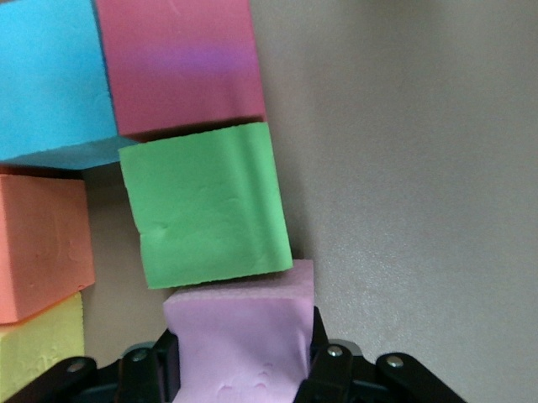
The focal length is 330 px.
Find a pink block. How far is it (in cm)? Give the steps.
Location: (181, 58)
Endpoints: (108, 72), (254, 48)
Size in the image = sqrt((254 - 108)^2 + (72 - 48)^2) = 148 px
Real size: about 5.9 cm
Depth = focal length * real size / size in the image = 330 * 5.9 / 148 = 13.2 cm
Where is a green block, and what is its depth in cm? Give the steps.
Location: (204, 193)
Endpoints: (134, 220), (279, 194)
Size in the image = sqrt((279 - 134)^2 + (220 - 194)^2) = 147 px
Real size: about 5.9 cm
Depth = focal length * real size / size in the image = 330 * 5.9 / 147 = 13.2 cm
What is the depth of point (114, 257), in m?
0.190
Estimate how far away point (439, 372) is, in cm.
18.8
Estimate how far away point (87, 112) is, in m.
0.129
